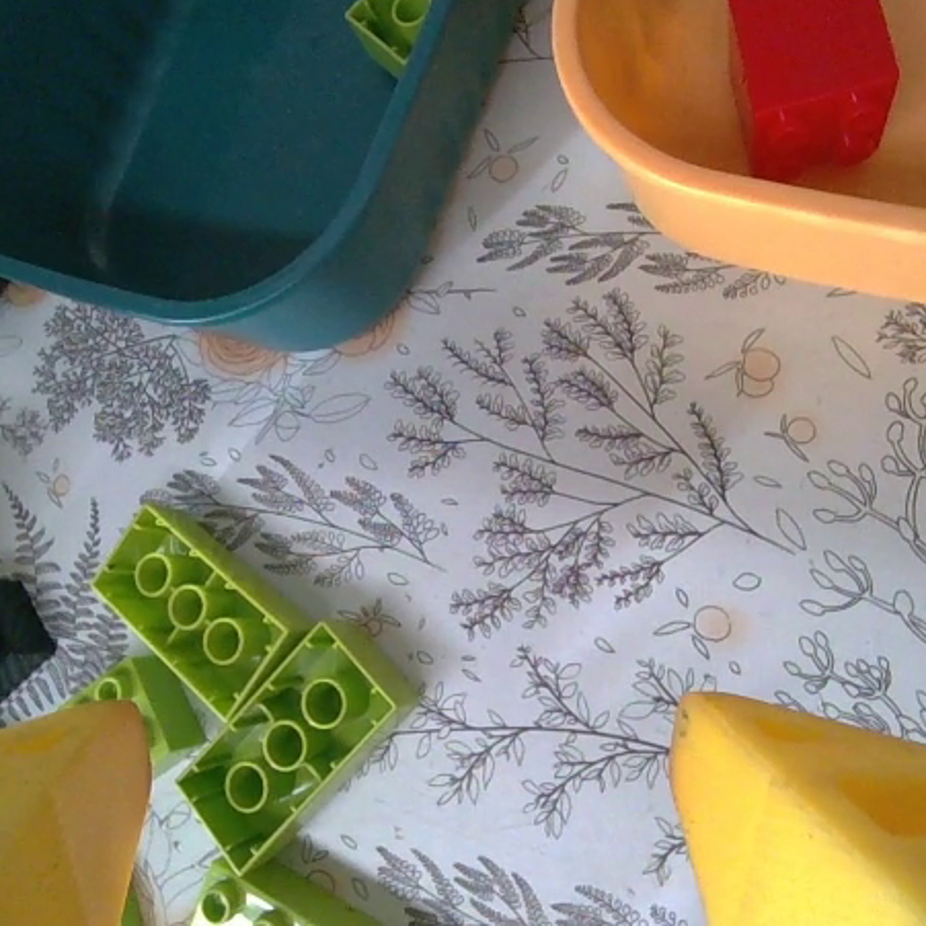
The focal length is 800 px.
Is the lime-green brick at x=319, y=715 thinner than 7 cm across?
yes
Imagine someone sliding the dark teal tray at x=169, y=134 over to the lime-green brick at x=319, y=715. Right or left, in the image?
right
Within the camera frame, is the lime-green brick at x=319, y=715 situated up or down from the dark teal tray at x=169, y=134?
down
